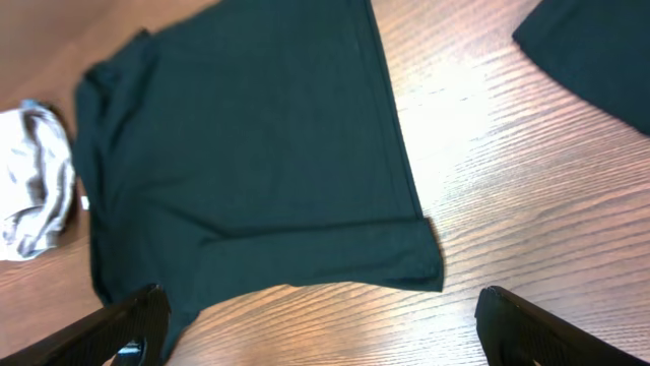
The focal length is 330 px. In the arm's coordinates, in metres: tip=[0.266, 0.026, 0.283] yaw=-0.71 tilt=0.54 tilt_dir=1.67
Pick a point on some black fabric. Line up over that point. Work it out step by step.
Black fabric: at (240, 154)
Spot straight below the gripper: (428, 197)
Error right in the picture ≈ -0.262 m
Error up in the picture ≈ 0.049 m
Picture right, in the arm's axes = (cos(yaw), sin(yaw)) = (cos(-0.71), sin(-0.71)) = (0.758, -0.652)
Picture up, in the arm's axes = (-sin(yaw), cos(yaw)) = (0.652, 0.758)
Move = error right × picture right + error up × picture up = -0.262 × (0.758, -0.652) + 0.049 × (0.652, 0.758) = (-0.167, 0.208) m
Goal = tip + move = (0.266, 0.026) + (-0.167, 0.208) = (0.099, 0.234) m
Distance to move = √((-0.167)² + 0.208²) = 0.267 m
Lined up before moving (within 0.02 m)? 0.267 ≥ 0.02, so no
